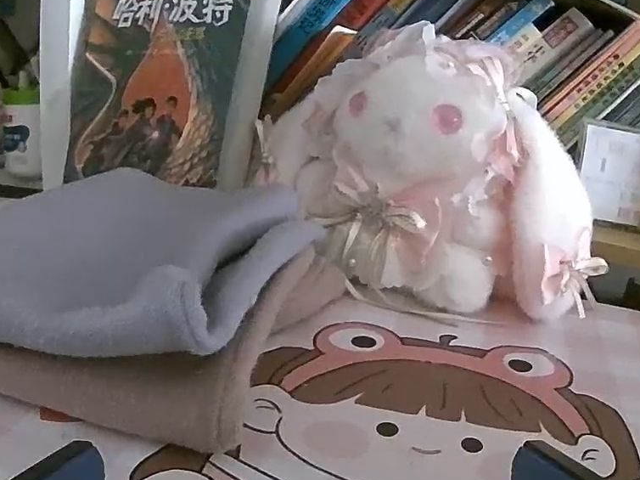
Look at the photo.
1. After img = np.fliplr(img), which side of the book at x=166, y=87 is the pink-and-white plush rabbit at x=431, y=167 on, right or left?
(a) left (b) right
a
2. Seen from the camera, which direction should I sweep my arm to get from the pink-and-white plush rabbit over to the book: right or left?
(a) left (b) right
a
